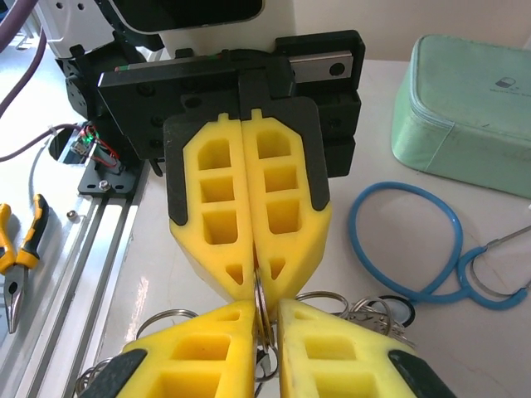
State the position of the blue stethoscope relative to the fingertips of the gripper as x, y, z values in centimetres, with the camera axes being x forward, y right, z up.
(28.8, 22.8, -1.6)
